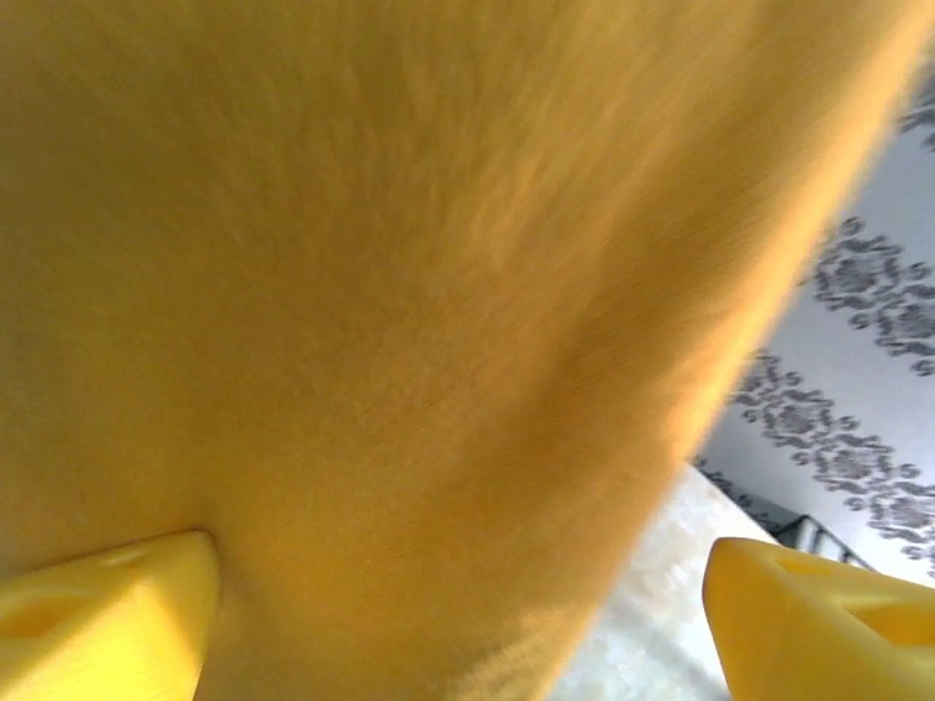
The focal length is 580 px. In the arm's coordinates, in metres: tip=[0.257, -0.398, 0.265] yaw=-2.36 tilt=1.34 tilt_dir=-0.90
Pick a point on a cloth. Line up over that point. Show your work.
Cloth: pixel (462, 390)
Where the gripper would land: (457, 570)
Offset right in the picture ≈ -0.011 m
Offset up in the picture ≈ 0.013 m
Picture right, in the arm's axes = (cos(yaw), sin(yaw)) = (cos(-2.36), sin(-2.36)) = (-0.710, -0.704)
Picture up, in the arm's axes = (-sin(yaw), cos(yaw)) = (0.704, -0.710)
Move = offset right * picture right + offset up * picture up = -0.011 * (-0.710, -0.704) + 0.013 * (0.704, -0.710) = (0.017, -0.001) m
New position = tip + move = (0.257, -0.398) + (0.017, -0.001) = (0.274, -0.399) m
Distance to move = sqrt(0.017^2 + (-0.001)^2) = 0.017 m
Lined up before the move (within 0.02 m)? 0.017 < 0.02, so yes
